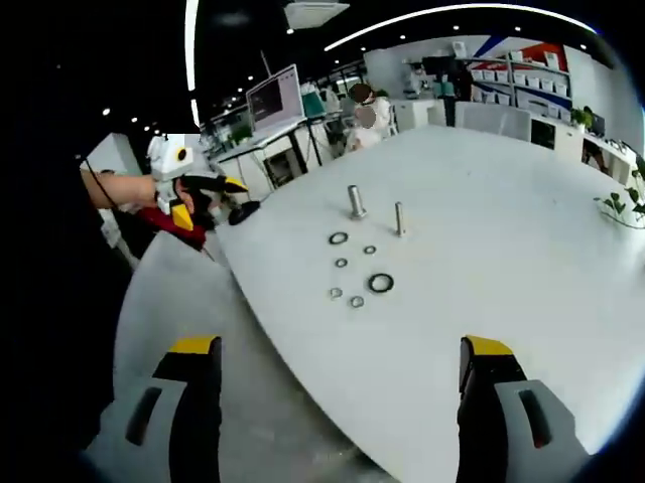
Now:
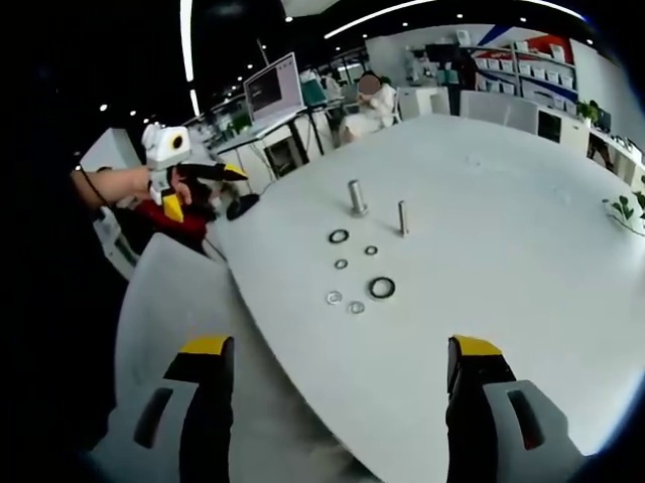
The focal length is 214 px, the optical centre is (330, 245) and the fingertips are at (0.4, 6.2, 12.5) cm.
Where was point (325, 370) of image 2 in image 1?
[328, 364]
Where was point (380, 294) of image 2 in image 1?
[379, 288]
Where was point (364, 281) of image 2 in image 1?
[364, 277]
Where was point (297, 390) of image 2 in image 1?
[303, 388]
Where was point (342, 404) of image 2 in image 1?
[347, 398]
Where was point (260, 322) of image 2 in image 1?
[263, 320]
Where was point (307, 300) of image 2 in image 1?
[309, 296]
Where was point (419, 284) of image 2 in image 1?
[418, 281]
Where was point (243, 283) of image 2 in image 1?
[245, 284]
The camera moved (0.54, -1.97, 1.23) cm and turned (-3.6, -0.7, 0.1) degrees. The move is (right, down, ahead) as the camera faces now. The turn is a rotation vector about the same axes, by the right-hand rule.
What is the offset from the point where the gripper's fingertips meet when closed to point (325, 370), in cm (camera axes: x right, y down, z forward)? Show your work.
Match in image 1: (328, 364)
Lens distortion: too large to triangulate
Depth by eye ≈ 20.1 cm
Right of the camera ≈ -0.5 cm
Down from the camera ≈ 13.4 cm
Offset = (right, down, depth) - fingertips = (-0.5, 13.4, 20.1) - (0.4, 6.2, 12.5) = (-0.9, 7.2, 7.6) cm
Between the fingers? no
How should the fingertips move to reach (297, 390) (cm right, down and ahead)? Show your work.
Match in image 1: (303, 388)
Lens distortion: too large to triangulate
Depth by eye ≈ 18.9 cm
Right of the camera ≈ -3.5 cm
Down from the camera ≈ 15.6 cm
Offset = (right, down, depth) - fingertips = (-3.5, 15.6, 18.9) - (0.4, 6.2, 12.5) = (-3.9, 9.4, 6.4) cm
Between the fingers? no
